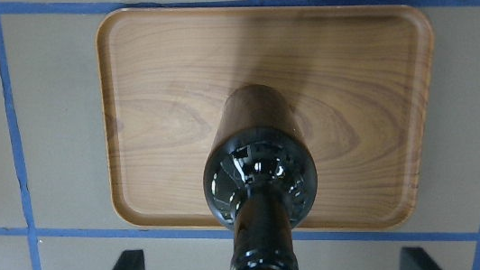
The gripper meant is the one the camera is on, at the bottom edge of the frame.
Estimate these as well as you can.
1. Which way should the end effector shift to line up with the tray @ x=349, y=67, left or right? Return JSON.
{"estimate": "right"}
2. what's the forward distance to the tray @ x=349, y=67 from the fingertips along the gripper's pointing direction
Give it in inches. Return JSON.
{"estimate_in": 9.8}
